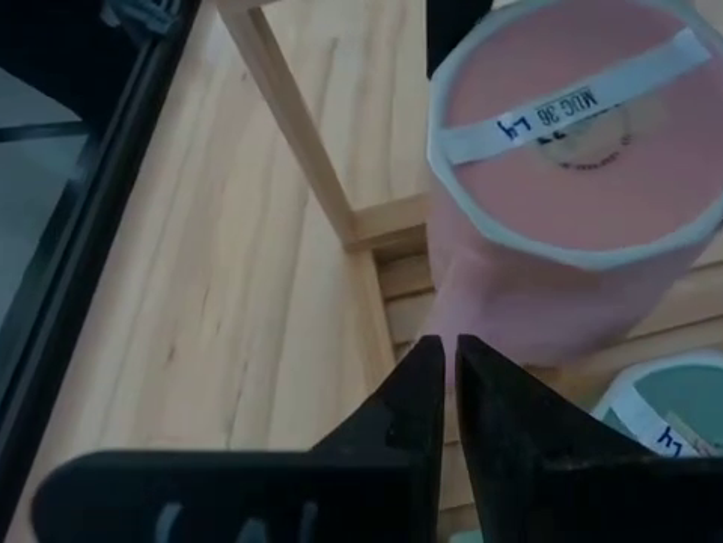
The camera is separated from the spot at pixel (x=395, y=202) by 259 millimetres.
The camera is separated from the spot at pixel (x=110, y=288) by 314 millimetres.
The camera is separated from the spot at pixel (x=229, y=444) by 249 millimetres.
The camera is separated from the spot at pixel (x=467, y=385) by 90 millimetres.
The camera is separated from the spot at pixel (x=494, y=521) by 75 millimetres.
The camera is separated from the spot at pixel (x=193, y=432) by 257 millimetres.
